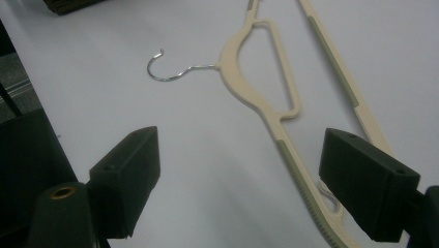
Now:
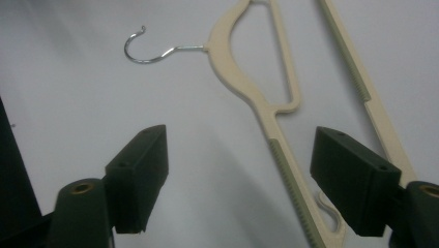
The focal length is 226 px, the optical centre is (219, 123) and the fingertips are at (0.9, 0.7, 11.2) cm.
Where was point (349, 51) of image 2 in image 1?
[339, 65]
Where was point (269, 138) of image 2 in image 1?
[276, 139]
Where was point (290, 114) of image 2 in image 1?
[293, 119]
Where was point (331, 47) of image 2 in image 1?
[324, 62]
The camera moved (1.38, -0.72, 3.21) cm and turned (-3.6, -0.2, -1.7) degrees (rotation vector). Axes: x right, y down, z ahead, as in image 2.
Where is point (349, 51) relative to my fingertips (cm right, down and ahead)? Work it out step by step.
Same point in image 1: (339, 65)
Lens distortion: small
With the camera's turn undone = (339, 65) rotated by (3.6, 0.2, 1.7) degrees = (344, 53)
Parallax in x = 344 − 349 = -5 px, too small to triangulate
Depth by eye ≈ 20.0 cm
Right of the camera ≈ 11.7 cm
Down from the camera ≈ -6.5 cm
Offset = (right, down, depth) − fingertips = (11.7, -6.5, 20.0) − (0.9, 0.7, 11.2) = (10.8, -7.2, 8.8) cm
Would closing now pinch that exact spot? no
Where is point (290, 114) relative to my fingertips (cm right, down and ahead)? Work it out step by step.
Same point in image 1: (293, 119)
Lens distortion: small
With the camera's turn undone = (293, 119) rotated by (3.6, 0.2, 1.7) degrees = (294, 107)
Parallax in y = 107 − 114 = -7 px, too small to triangulate
Depth by eye ≈ 17.4 cm
Right of the camera = (x − centre x) × depth / focal length = (290 − 219) × 17.4 / 226 = 5.5 cm
Down from the camera = (y − centre y) × depth / focal length = (114 − 123) × 17.4 / 226 = -0.7 cm
Offset = (right, down, depth) − fingertips = (5.5, -0.7, 17.4) − (0.9, 0.7, 11.2) = (4.6, -1.4, 6.2) cm
Would closing now pinch that exact spot? no
